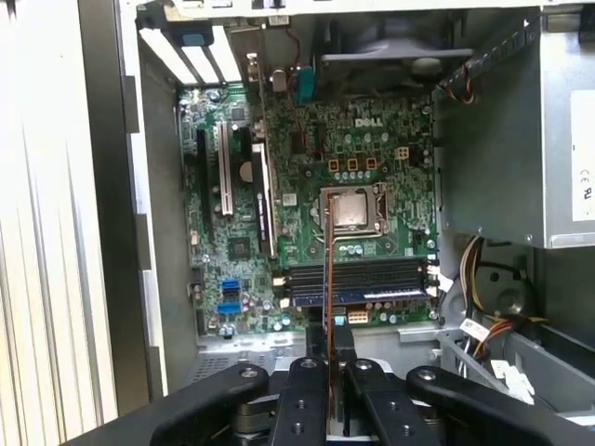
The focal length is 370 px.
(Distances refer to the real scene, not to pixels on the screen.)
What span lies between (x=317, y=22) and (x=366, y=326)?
0.934 feet

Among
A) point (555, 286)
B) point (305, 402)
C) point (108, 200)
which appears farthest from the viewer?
point (555, 286)

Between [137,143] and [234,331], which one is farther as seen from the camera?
[234,331]

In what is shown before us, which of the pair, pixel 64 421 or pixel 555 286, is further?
pixel 64 421

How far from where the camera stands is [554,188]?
8.74 inches

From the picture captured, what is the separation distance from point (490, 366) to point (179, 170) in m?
0.314

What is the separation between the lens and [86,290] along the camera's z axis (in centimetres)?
37.3

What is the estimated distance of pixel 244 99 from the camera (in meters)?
0.351

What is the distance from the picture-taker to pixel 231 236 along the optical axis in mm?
360

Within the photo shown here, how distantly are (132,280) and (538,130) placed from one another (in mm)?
257

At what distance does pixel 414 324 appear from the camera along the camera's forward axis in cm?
38.2

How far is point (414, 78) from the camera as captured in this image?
0.261m

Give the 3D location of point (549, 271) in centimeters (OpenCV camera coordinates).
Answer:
(24.8, 4.4, 35.9)

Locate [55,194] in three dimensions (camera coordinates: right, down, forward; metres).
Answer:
(-0.243, -0.032, 0.364)

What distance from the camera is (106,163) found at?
20.0 centimetres

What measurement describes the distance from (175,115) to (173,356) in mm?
219

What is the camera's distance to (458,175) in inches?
13.07

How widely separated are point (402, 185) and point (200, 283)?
8.65 inches

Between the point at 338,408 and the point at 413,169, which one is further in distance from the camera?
the point at 413,169

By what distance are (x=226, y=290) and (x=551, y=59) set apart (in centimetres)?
30.7

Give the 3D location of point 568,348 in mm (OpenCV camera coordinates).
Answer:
(217, 98, 291)

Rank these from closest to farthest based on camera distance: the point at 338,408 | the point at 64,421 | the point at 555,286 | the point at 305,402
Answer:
the point at 305,402 → the point at 338,408 → the point at 555,286 → the point at 64,421

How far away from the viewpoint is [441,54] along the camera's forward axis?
214mm
